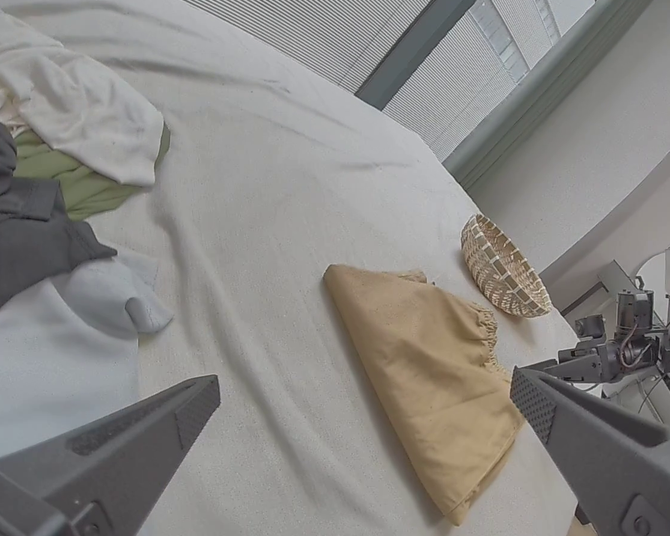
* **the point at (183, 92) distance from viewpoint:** 38.1 cm
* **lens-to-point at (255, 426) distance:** 20.4 cm
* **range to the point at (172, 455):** 7.2 cm
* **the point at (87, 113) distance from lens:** 21.9 cm
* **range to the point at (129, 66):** 33.0 cm
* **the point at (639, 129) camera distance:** 124.1 cm
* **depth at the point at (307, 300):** 31.0 cm
